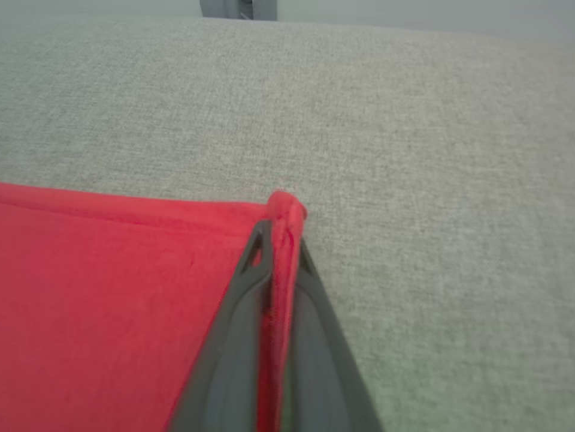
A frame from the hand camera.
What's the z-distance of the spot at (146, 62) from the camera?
16.3 cm.

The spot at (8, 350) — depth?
8.2 cm.

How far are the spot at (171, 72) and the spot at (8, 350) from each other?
14.2 cm.

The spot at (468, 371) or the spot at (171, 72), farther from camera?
The spot at (171, 72).

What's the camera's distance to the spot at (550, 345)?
8.5 cm.

